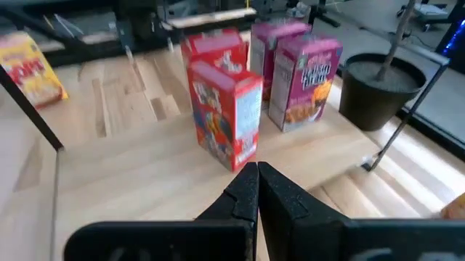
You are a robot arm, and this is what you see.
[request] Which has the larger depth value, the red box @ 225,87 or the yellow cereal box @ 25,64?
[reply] The yellow cereal box
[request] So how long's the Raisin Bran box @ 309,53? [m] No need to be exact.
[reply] Approx. 0.13 metres
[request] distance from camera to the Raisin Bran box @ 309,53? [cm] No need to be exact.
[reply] Approx. 27 centimetres
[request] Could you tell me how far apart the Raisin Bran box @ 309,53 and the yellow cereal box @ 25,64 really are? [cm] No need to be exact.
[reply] Approx. 47 centimetres
